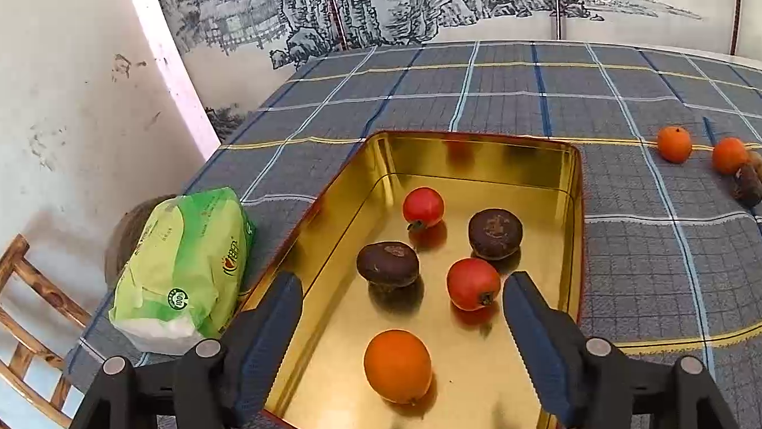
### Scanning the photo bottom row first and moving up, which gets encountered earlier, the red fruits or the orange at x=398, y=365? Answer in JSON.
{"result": "the orange"}

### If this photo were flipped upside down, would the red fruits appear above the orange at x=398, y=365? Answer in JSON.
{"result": "no"}

